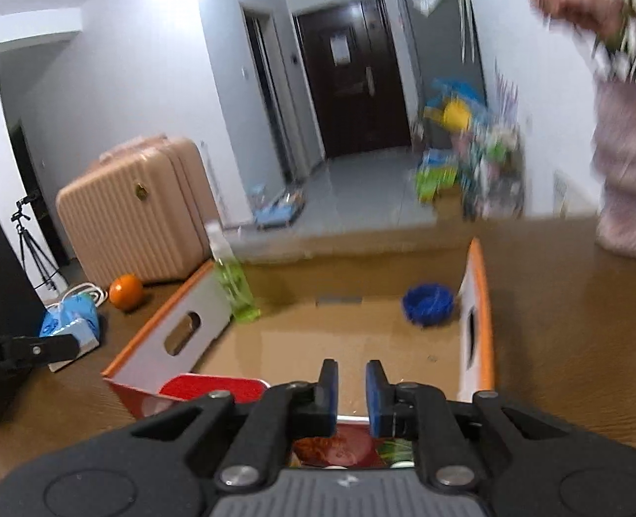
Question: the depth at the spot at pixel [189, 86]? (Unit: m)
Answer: 2.501 m

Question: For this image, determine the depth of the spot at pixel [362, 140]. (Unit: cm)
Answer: 450.0 cm

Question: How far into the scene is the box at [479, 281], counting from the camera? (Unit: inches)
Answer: 11.0 in

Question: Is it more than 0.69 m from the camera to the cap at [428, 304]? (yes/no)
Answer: No

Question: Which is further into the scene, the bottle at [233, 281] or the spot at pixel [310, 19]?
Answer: The spot at pixel [310, 19]

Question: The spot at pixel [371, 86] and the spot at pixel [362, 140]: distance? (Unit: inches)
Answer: 28.6 in

